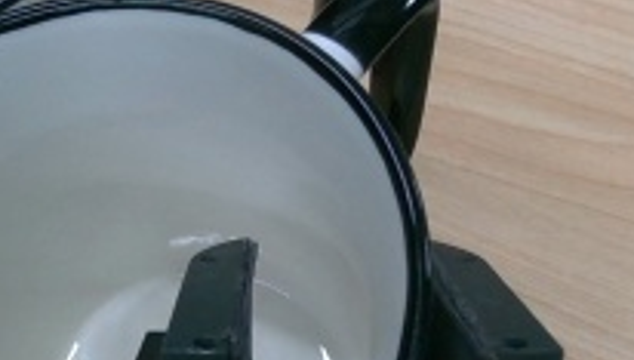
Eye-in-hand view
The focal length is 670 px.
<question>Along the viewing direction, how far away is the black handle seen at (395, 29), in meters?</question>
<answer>0.118</answer>
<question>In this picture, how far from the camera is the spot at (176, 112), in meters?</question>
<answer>0.110</answer>
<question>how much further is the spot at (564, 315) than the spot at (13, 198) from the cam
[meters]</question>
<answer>0.059</answer>
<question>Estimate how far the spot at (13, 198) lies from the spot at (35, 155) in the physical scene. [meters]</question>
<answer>0.009</answer>
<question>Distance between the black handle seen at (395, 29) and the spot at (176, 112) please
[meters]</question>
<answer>0.040</answer>
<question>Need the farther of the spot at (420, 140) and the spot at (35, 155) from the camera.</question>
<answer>spot at (420, 140)</answer>
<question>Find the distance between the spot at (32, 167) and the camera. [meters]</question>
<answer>0.111</answer>
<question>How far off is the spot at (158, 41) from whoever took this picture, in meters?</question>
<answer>0.101</answer>
